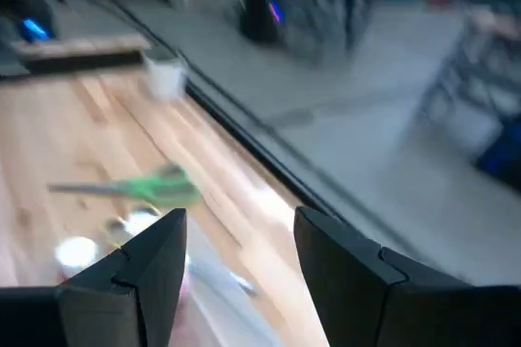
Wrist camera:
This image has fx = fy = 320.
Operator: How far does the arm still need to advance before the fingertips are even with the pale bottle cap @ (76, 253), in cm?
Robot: roughly 10.7 centimeters
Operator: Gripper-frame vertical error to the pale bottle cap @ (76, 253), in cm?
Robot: 8.7 centimeters down
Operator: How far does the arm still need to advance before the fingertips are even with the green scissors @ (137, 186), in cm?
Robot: roughly 30.6 centimeters
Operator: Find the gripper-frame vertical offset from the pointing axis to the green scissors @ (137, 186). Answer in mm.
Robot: 118 millimeters down
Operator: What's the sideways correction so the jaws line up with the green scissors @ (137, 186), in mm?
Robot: 122 millimeters left
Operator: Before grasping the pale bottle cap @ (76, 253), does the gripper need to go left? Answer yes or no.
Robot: yes
